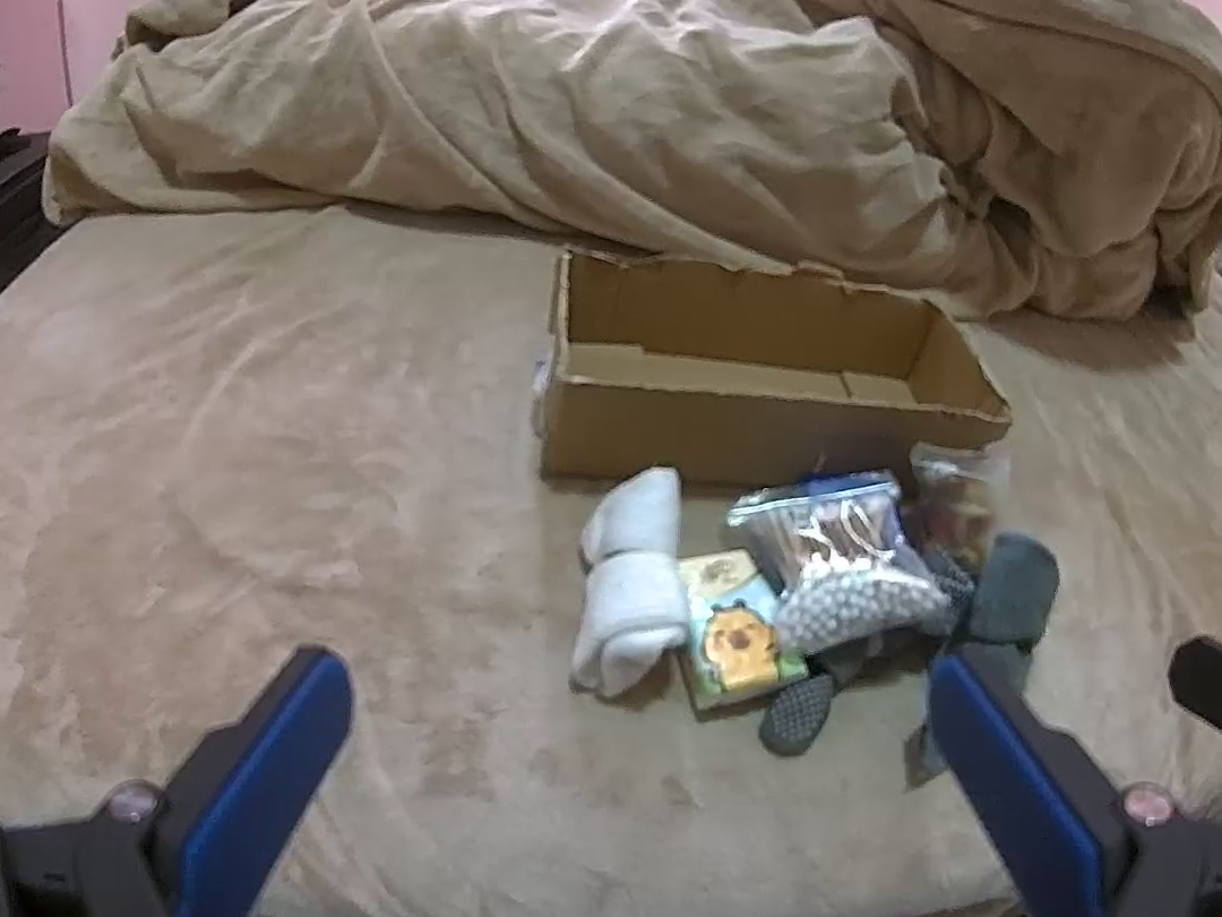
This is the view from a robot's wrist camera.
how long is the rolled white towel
3.7 in
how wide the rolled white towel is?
1.6 in
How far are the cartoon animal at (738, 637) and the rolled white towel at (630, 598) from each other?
2.0 in
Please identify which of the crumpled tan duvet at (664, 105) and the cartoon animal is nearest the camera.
the cartoon animal
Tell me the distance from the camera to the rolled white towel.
10.5 in
